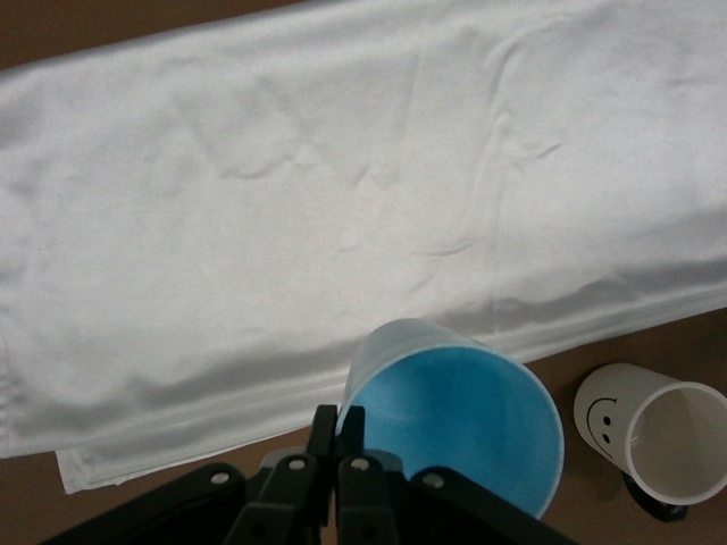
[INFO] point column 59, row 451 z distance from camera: 38.0 cm
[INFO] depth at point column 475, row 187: 39.6 cm
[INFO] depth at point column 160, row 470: 38.4 cm
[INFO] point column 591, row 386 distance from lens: 39.3 cm
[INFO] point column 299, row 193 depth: 38.7 cm
